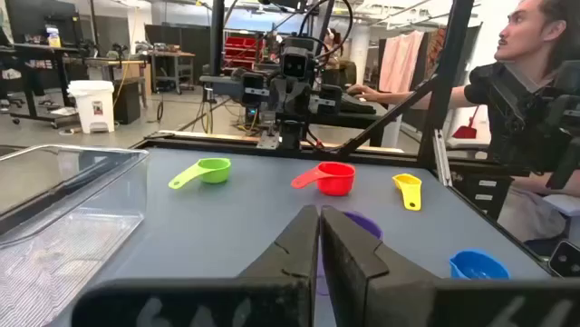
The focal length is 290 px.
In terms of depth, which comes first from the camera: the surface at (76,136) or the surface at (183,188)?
The surface at (183,188).
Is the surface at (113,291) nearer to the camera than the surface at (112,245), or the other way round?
The surface at (113,291).
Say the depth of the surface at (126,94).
3.916 m.
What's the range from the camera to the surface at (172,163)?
0.643 m.
